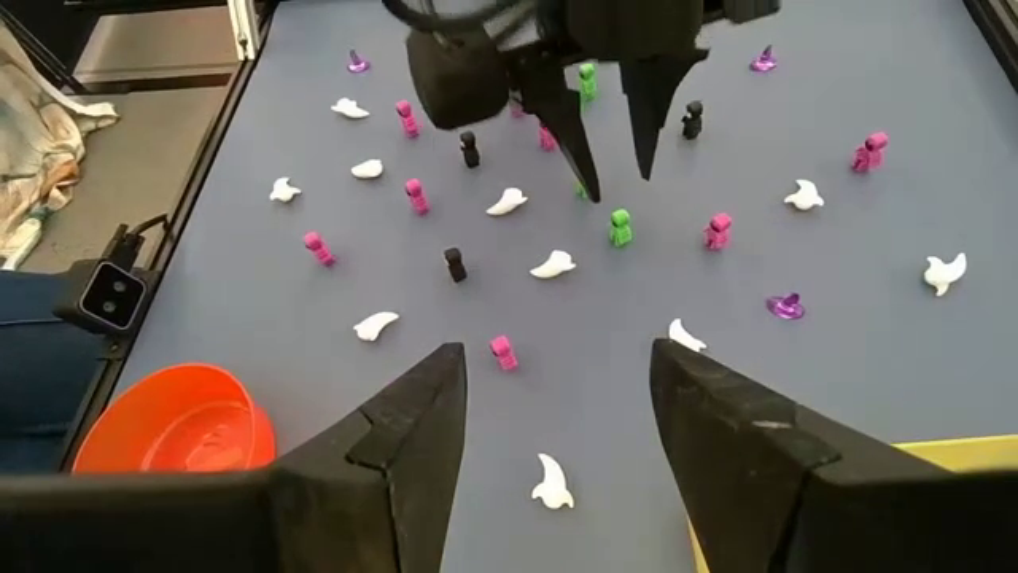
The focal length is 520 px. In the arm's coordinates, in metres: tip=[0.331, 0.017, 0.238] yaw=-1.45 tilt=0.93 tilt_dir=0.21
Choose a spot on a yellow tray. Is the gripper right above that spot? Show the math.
Yellow tray: at (971, 454)
Going straight down, the gripper lands at: (575, 531)
Error right in the picture ≈ 0.206 m
Error up in the picture ≈ 0.026 m
Picture right, in the arm's axes = (cos(yaw), sin(yaw)) = (cos(-1.45), sin(-1.45)) = (0.121, -0.993)
Picture up, in the arm's axes = (-sin(yaw), cos(yaw)) = (0.993, 0.121)
Move = error right · picture right + error up · picture up = 0.206 · (0.121, -0.993) + 0.026 · (0.993, 0.121) = (0.051, -0.201) m
Goal = tip + move = (0.331, 0.017) + (0.051, -0.201) = (0.382, -0.184) m
Length of the move = √(0.051² + (-0.201)²) = 0.207 m
Lined up (within 0.02 m)? 0.207 ≥ 0.02, so no
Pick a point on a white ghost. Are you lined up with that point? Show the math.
White ghost: at (283, 191)
Going straight down, the gripper lands at: (575, 531)
Error right in the picture ≈ -0.237 m
Error up in the picture ≈ 0.277 m
Picture right, in the arm's axes = (cos(yaw), sin(yaw)) = (cos(-1.45), sin(-1.45)) = (0.121, -0.993)
Picture up, in the arm's axes = (-sin(yaw), cos(yaw)) = (0.993, 0.121)
Move = error right · picture right + error up · picture up = -0.237 · (0.121, -0.993) + 0.277 · (0.993, 0.121) = (0.246, 0.269) m
Goal = tip + move = (0.331, 0.017) + (0.246, 0.269) = (0.577, 0.286) m
Length of the move = √(0.246² + 0.269²) = 0.365 m
Lined up (within 0.02 m)? 0.365 ≥ 0.02, so no
